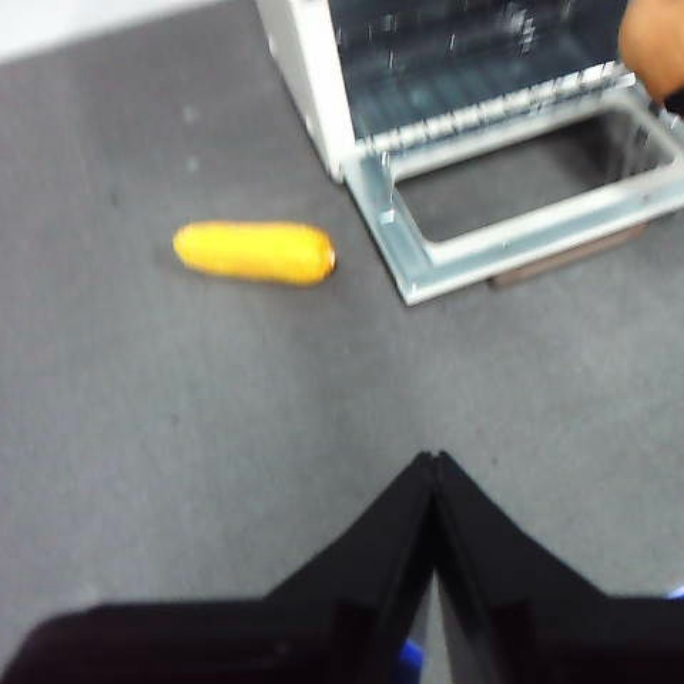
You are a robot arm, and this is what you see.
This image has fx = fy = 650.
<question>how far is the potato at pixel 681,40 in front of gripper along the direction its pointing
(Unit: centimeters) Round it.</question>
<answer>34</answer>
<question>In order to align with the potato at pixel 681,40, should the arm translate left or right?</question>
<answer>right</answer>
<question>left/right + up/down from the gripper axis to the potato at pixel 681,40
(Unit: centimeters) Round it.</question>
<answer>right: 15, up: 11</answer>
